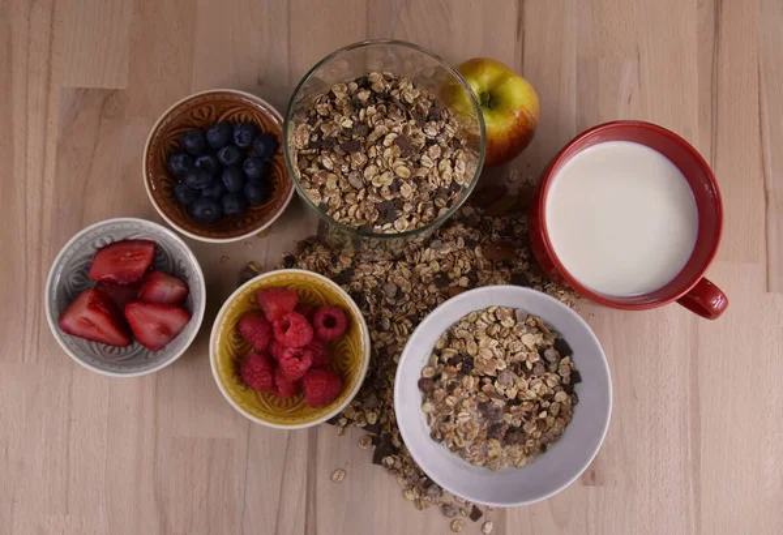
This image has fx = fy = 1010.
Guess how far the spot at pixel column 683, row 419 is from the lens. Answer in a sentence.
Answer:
Seen from the camera, the spot at pixel column 683, row 419 lies at a depth of 69.5 centimetres.
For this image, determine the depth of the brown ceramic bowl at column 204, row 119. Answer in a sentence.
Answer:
The image puts the brown ceramic bowl at column 204, row 119 at a depth of 67.9 centimetres.
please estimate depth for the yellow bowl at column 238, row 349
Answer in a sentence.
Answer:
The distance between the camera and the yellow bowl at column 238, row 349 comes out to 67.4 centimetres.
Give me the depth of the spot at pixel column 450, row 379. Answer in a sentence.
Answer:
Seen from the camera, the spot at pixel column 450, row 379 lies at a depth of 65.0 centimetres.
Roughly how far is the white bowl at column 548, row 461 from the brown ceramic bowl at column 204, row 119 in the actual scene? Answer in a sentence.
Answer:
Taking depth into account, the white bowl at column 548, row 461 and the brown ceramic bowl at column 204, row 119 are 31.9 centimetres apart.
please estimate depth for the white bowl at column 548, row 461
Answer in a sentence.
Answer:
The white bowl at column 548, row 461 is at a depth of 64.6 centimetres.
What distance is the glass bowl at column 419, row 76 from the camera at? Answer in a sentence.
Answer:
The range from the camera to the glass bowl at column 419, row 76 is 65.5 centimetres.
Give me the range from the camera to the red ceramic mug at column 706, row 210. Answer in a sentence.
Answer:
Relative to the camera, the red ceramic mug at column 706, row 210 sits at a depth of 64.4 centimetres.
